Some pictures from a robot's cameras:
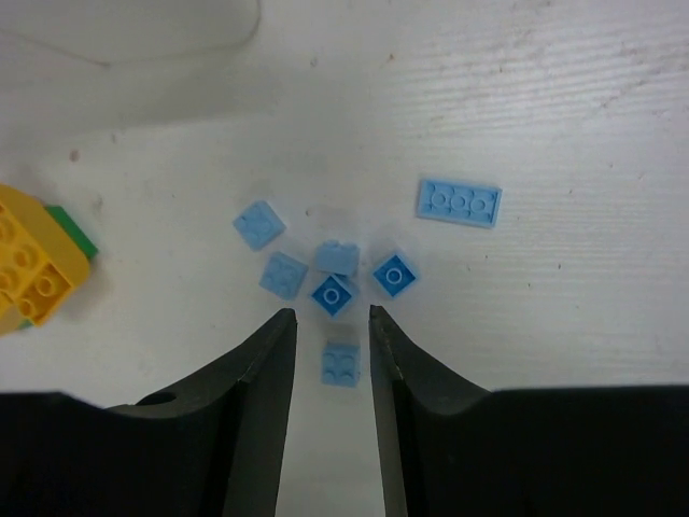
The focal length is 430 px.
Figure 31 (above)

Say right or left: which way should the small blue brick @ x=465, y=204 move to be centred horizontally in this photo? Left.
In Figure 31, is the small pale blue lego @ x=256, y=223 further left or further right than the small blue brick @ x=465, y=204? Left.
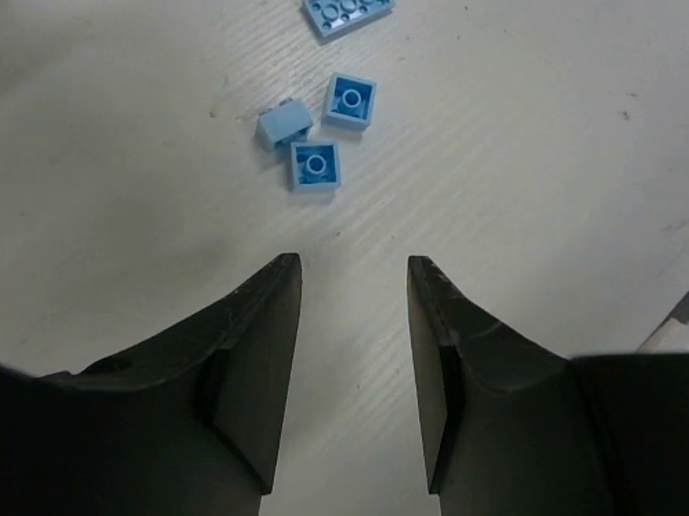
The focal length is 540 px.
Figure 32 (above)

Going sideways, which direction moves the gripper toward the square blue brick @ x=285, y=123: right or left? Left.
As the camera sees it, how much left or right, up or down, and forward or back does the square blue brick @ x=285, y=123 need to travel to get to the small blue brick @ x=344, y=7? 1.8 cm right, 4.6 cm up, 2.1 cm forward.
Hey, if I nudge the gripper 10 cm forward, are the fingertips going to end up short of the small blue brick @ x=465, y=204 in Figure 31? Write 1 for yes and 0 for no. 0
